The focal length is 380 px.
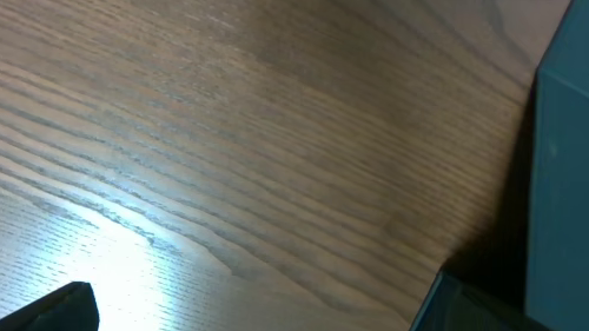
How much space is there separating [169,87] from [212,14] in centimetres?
5.4

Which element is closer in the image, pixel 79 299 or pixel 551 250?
pixel 79 299

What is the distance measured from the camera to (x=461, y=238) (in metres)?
0.300

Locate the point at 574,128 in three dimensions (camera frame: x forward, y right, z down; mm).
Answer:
(289, 202, -27)

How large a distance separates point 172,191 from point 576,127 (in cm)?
29.4

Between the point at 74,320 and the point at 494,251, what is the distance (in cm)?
30.6

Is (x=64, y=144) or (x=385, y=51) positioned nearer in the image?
(x=64, y=144)

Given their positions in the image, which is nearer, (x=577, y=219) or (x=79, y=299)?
(x=79, y=299)

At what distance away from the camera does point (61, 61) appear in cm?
22.8

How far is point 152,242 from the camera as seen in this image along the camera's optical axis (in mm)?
255

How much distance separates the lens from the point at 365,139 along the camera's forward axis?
0.899 ft

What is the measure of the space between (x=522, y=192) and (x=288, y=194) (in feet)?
0.603

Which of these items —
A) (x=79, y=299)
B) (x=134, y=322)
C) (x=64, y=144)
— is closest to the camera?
(x=79, y=299)

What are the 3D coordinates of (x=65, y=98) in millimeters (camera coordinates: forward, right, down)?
(231, -145, -42)

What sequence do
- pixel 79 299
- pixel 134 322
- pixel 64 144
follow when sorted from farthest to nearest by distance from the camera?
pixel 134 322 → pixel 64 144 → pixel 79 299

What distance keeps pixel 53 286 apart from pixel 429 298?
273 mm

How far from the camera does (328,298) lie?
28.6cm

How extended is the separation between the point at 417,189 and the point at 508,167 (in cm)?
7.4

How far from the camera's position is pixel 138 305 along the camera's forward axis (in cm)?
25.9

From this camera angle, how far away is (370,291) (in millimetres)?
292

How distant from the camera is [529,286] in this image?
0.227 metres

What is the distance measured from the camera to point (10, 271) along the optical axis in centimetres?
23.9

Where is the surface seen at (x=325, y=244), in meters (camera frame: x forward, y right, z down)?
(0.280, 0.022, 0.057)
